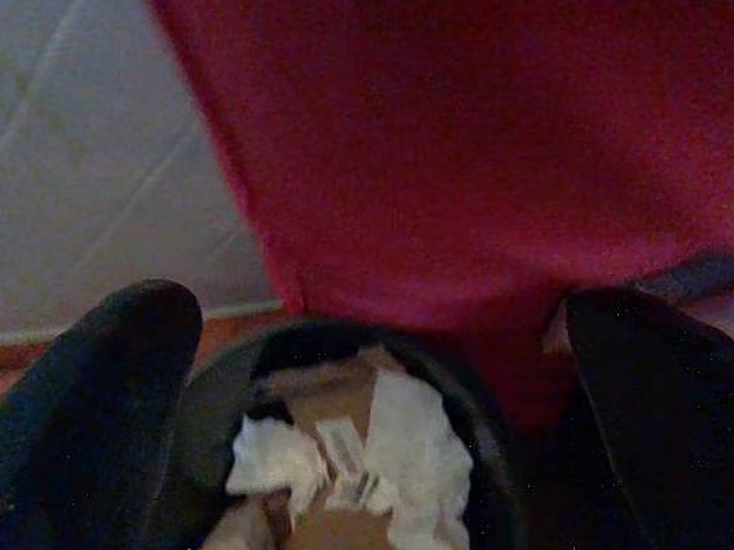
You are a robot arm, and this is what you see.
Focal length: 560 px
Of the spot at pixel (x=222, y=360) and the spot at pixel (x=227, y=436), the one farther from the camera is the spot at pixel (x=227, y=436).
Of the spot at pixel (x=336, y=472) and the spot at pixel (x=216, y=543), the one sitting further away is the spot at pixel (x=336, y=472).
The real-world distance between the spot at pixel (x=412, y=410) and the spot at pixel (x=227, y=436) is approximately 0.18m.
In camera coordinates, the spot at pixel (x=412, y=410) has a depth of 0.47m.
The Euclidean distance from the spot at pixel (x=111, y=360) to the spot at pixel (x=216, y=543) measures 0.45m.
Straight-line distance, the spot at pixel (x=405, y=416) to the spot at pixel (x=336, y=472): 0.11m.
